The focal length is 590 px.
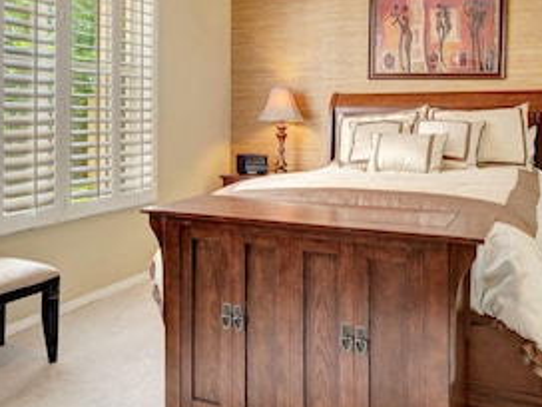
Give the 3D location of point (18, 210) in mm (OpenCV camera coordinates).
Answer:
(-1422, 31, 3277)

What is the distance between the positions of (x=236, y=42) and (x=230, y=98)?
0.53 m

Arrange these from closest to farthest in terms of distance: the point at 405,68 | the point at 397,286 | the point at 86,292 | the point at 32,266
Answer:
the point at 397,286 < the point at 32,266 < the point at 86,292 < the point at 405,68

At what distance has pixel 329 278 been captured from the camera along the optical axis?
2076mm

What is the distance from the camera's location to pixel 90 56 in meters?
3.66

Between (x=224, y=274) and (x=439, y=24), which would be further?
(x=439, y=24)

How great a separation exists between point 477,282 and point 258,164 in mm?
3064

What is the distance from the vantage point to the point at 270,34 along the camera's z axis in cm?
524

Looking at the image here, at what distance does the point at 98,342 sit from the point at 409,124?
259cm

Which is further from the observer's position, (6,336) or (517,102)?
(517,102)

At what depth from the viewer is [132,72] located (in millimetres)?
4063

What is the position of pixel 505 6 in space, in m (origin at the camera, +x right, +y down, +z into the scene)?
(1.77, -1.50, 4.40)

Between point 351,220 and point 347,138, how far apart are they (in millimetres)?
2449

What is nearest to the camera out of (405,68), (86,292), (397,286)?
(397,286)

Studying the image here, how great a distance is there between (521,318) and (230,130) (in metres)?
3.72

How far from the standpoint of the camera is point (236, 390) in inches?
90.9

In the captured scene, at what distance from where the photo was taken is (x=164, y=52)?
4420 millimetres

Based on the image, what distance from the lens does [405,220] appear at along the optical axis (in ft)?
6.78

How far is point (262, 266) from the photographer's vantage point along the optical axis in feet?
7.16

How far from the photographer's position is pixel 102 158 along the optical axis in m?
3.85

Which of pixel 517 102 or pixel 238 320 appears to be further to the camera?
pixel 517 102

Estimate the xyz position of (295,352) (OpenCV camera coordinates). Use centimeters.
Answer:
(8, 51, 216)

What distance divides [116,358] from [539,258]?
203cm
